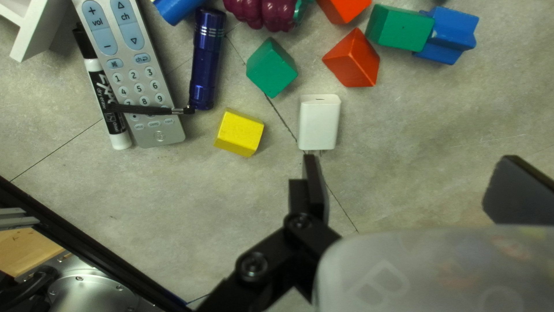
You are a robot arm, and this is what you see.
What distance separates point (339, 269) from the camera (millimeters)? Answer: Its depth is about 73 millimeters.
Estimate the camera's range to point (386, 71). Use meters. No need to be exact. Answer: The camera is 0.31 meters from point (386, 71).
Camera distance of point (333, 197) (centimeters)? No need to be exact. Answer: It's roughly 39 centimeters from the lens.
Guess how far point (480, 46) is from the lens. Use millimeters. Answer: Around 298 millimeters.
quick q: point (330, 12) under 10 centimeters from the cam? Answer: no
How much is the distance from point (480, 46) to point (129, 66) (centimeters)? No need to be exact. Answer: Close to 33 centimeters.
